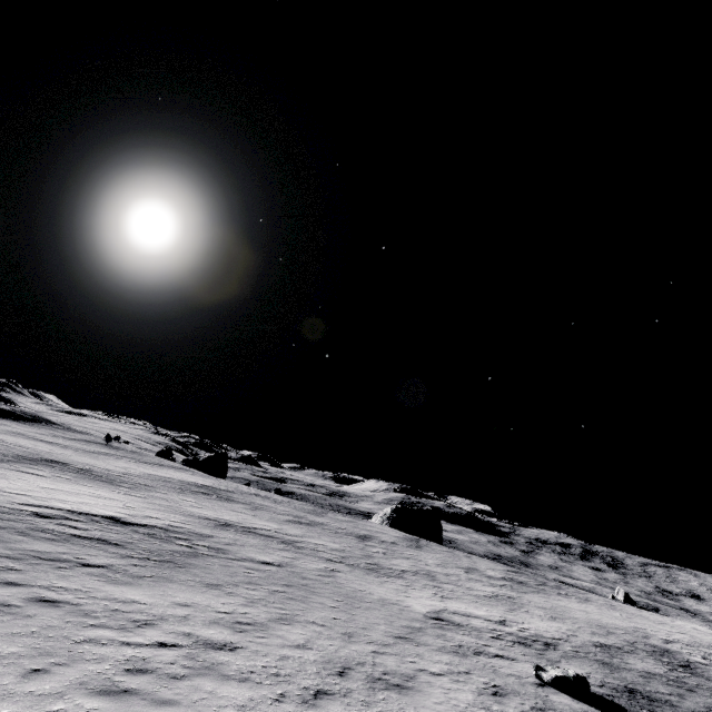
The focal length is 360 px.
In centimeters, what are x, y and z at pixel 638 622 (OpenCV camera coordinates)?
(2218, 2096, 2800)

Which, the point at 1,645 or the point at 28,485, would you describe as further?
the point at 28,485

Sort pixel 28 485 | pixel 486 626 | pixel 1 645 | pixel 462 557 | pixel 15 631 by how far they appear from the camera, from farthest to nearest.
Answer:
pixel 462 557 → pixel 28 485 → pixel 486 626 → pixel 15 631 → pixel 1 645

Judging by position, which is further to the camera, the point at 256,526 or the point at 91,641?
the point at 256,526

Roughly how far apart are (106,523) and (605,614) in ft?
118

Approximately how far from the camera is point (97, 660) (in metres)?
6.14

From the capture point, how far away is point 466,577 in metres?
30.3

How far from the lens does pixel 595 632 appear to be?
2150cm

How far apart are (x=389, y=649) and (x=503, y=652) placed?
5803 mm

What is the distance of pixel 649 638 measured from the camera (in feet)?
77.0

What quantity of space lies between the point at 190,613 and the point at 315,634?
3.47 m

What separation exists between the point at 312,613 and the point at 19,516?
1203cm

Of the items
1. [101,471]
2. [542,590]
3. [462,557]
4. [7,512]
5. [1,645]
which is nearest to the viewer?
[1,645]

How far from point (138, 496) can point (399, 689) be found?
26601mm

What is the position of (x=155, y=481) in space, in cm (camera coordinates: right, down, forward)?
(-2253, 1404, 3994)

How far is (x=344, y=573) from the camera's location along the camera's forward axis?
19.7 meters

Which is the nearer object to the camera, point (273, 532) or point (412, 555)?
point (273, 532)

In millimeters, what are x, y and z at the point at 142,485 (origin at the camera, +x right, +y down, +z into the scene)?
(-20553, 12503, 34344)

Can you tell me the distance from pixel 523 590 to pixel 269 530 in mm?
22629

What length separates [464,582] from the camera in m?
27.7

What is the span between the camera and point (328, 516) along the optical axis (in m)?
52.2

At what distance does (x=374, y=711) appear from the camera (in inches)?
270

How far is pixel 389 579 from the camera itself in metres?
21.5
